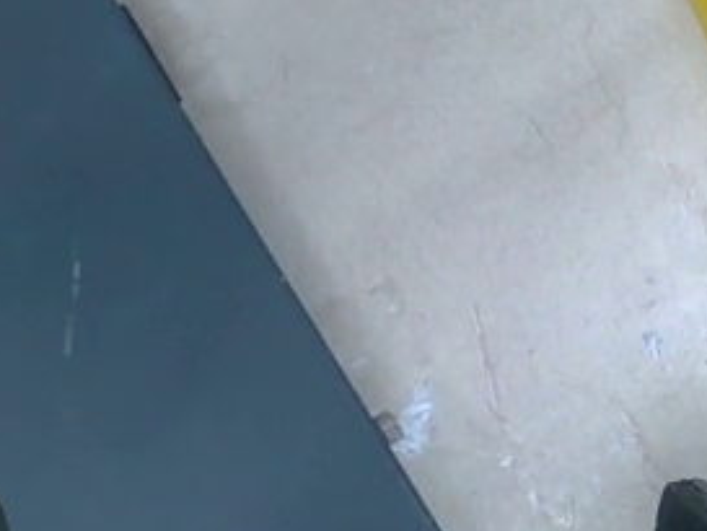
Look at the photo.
pixel (366, 6) depth value (m) ... 0.36
pixel (438, 384) depth (from camera) (m) ... 0.37
depth reading for pixel (275, 369) (m) ... 0.31
pixel (161, 511) distance from viewpoint (m) ... 0.31
pixel (459, 332)-pixel (148, 234) closer to camera ... pixel (148, 234)
camera depth of pixel (446, 423) (m) ... 0.37
